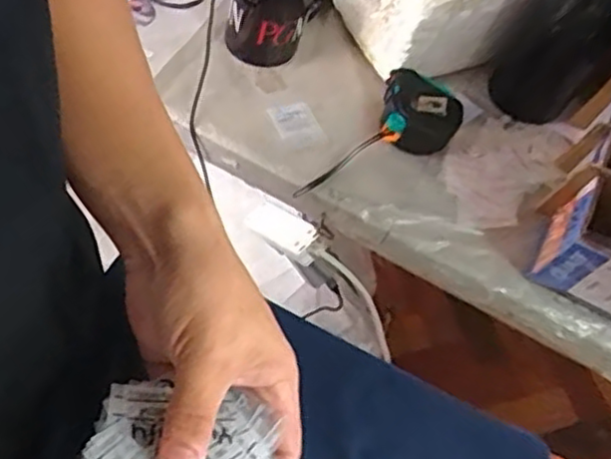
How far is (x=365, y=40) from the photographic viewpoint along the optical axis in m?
0.77

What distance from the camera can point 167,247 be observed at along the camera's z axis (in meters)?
0.33

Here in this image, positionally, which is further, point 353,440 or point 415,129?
point 415,129

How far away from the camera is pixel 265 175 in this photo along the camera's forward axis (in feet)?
2.25

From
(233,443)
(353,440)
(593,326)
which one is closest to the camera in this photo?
(233,443)

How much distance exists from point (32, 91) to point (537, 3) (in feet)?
2.06

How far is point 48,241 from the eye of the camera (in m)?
0.30

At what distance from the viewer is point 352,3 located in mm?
774

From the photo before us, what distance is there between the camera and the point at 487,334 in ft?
5.11

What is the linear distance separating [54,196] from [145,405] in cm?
11.1

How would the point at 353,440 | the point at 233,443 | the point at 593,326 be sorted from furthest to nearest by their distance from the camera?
the point at 593,326 > the point at 353,440 > the point at 233,443

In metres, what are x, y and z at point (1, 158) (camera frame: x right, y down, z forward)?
(-0.120, -0.029, 0.250)

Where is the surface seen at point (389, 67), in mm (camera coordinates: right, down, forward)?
(81, -170, 748)

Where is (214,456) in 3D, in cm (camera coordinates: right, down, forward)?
(-4.3, 10.5, 31.2)

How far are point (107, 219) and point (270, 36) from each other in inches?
16.54

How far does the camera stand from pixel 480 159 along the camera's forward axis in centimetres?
74.3

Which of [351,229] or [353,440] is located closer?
[353,440]

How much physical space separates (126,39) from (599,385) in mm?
1325

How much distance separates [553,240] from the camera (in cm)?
67.9

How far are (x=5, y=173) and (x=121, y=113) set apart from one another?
102mm

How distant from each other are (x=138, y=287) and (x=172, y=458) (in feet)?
0.29

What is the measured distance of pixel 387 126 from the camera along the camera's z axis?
70.7 centimetres
